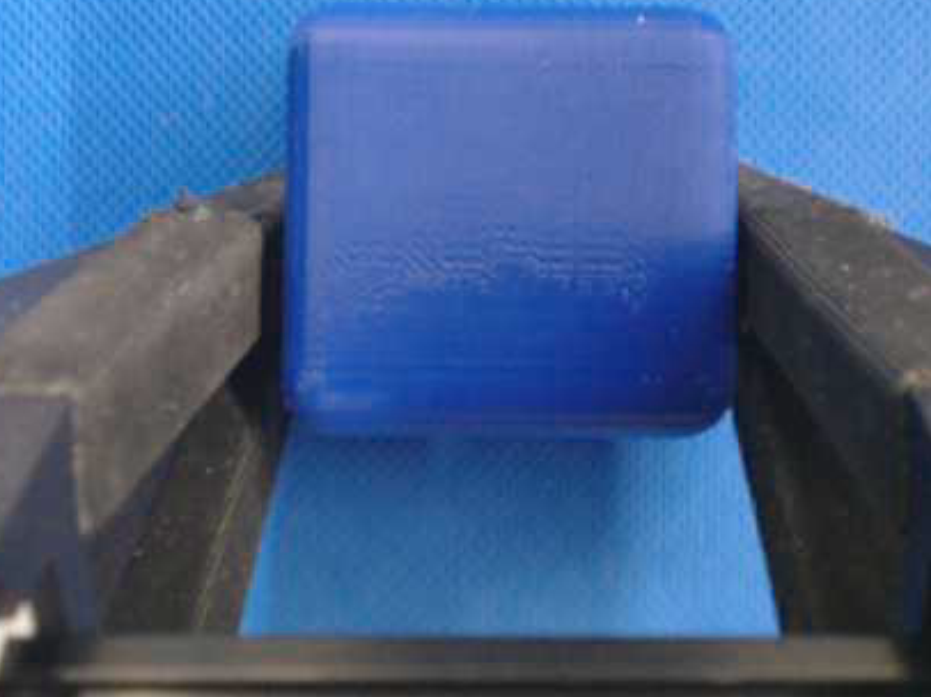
Give me the depth of the blue block. Report lengths in meters.
0.133 m
Can you estimate how wide the blue block actually is? Report lengths in meters.
0.041 m
